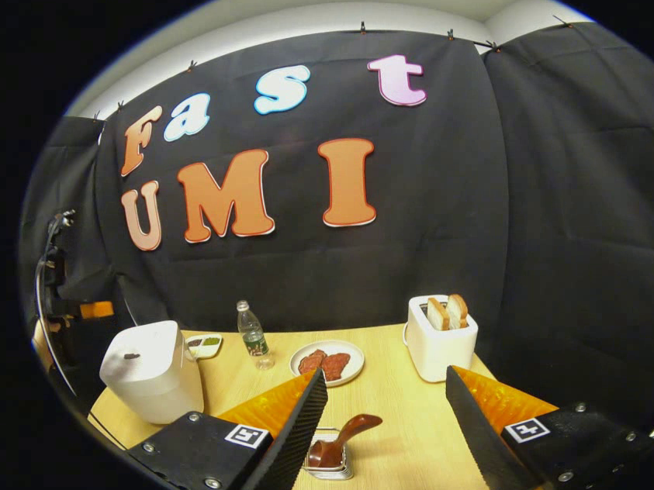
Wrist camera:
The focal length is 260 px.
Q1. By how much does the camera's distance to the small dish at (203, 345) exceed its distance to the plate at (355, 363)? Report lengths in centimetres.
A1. 20.5 centimetres.

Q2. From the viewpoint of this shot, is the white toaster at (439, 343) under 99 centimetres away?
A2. Yes.

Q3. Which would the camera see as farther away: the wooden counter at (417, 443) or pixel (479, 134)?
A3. Pixel (479, 134).

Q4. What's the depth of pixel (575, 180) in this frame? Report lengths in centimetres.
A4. 39.9 centimetres.

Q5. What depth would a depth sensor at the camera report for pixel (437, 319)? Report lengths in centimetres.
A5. 43.8 centimetres.

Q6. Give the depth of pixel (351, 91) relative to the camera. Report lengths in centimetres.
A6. 67.0 centimetres.

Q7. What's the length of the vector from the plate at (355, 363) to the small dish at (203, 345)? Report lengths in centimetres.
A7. 57.0 centimetres.

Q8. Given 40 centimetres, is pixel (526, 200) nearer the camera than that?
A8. No.

